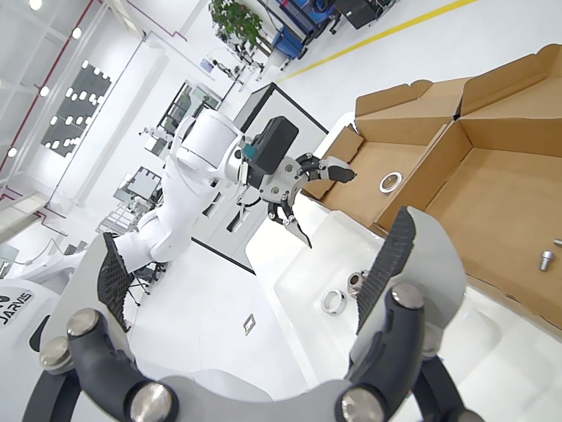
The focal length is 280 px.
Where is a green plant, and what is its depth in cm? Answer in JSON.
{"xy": [234, 19], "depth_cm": 488.5}
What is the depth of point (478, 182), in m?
0.416
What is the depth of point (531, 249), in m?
0.313
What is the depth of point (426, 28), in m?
2.238
